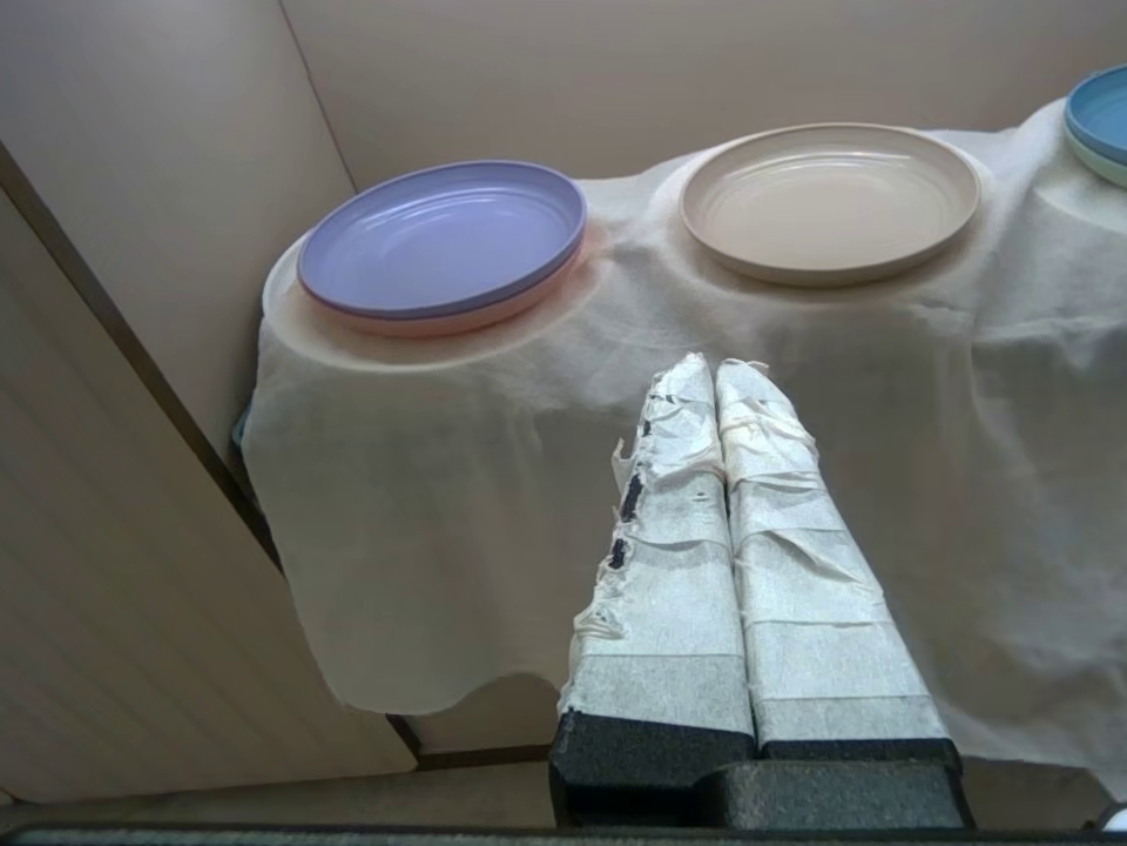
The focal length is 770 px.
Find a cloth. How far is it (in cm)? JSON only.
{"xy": [1099, 403], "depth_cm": 45.9}
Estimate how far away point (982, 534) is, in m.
0.483
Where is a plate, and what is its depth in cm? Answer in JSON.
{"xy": [822, 203], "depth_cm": 53.8}
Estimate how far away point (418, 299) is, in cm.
50.0
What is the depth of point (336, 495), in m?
0.480
